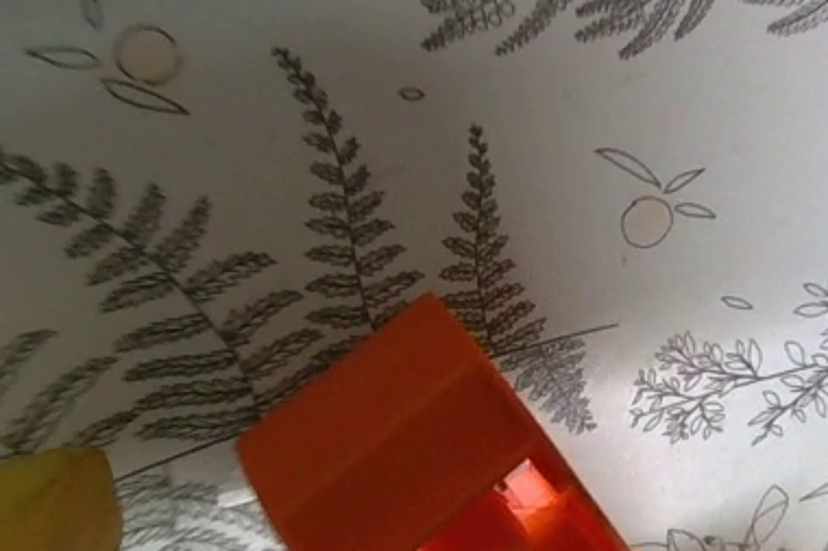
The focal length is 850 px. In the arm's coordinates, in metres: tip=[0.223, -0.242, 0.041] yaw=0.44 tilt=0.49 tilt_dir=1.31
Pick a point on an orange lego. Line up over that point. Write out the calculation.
Orange lego: pixel (425, 501)
Going straight down, the gripper lands at: (473, 466)
Error right in the image ≈ -0.006 m
Error up in the image ≈ -0.004 m
Image right, in the arm's axes = (cos(yaw), sin(yaw)) = (cos(0.44), sin(0.44)) = (0.905, 0.426)
Image up, in the arm's axes = (-sin(yaw), cos(yaw)) = (-0.426, 0.905)
Move = error right · image right + error up · image up = -0.006 · (0.905, 0.426) + (-0.004) · (-0.426, 0.905) = (-0.004, -0.006) m
Target = tip + move = (0.223, -0.242) + (-0.004, -0.006) = (0.219, -0.248) m
Length of the move = √((-0.004)² + (-0.006)²) = 0.007 m
Lined up before moving (within 0.02 m)? 0.007 < 0.02, so yes
